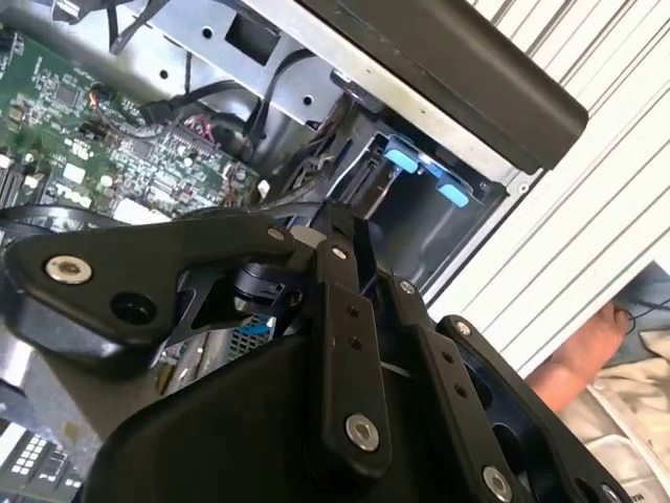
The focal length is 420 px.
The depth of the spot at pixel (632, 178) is 38.0cm.
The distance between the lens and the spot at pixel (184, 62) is 29.7cm.
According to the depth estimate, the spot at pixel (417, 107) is 17.0cm from the camera.
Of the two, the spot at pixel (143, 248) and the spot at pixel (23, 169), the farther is the spot at pixel (23, 169).
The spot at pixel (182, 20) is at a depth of 20.8cm.
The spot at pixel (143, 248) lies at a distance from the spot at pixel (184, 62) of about 26.5cm.
